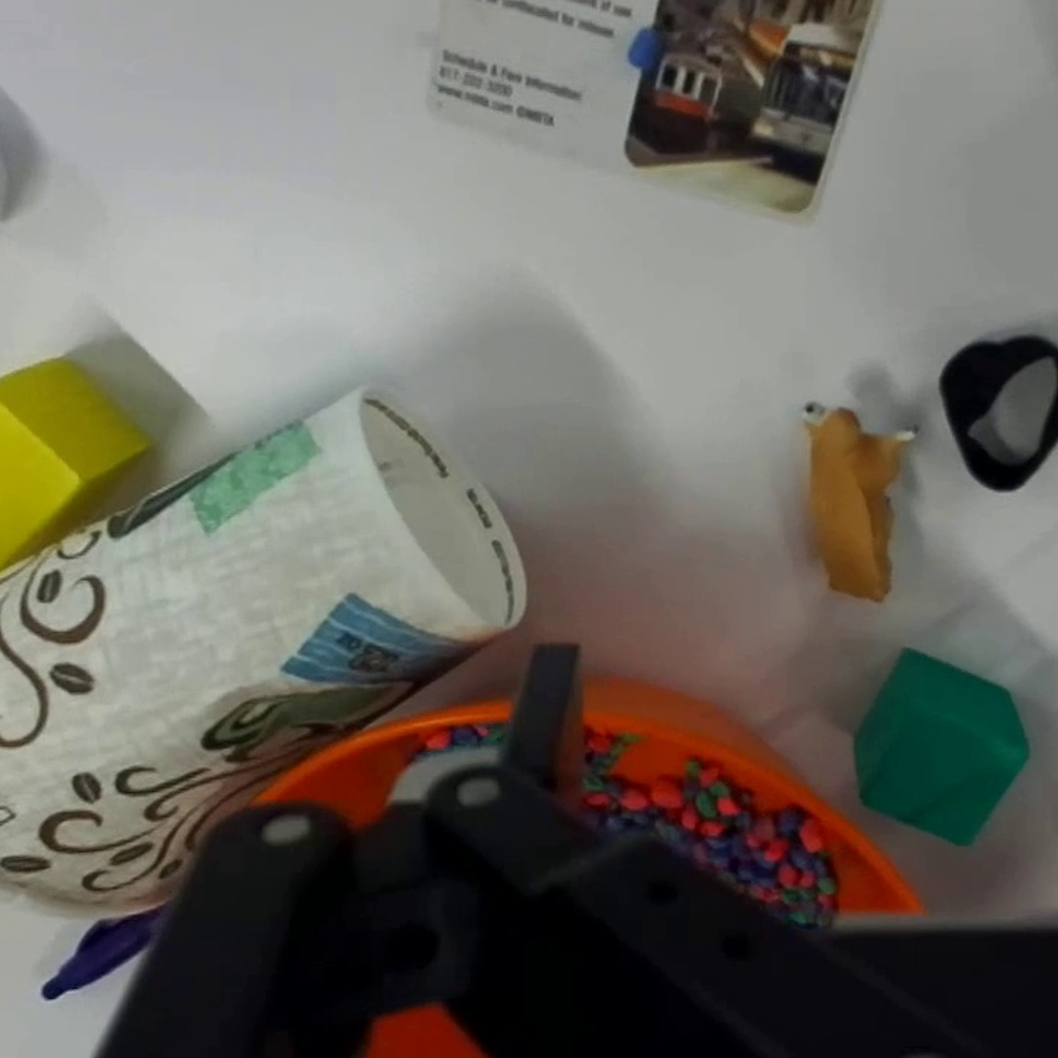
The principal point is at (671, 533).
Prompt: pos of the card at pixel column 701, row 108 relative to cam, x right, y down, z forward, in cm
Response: (0.6, -9.0, 22.5)

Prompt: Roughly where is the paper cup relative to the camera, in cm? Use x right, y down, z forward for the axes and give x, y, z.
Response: (-11.3, 3.2, 20.8)

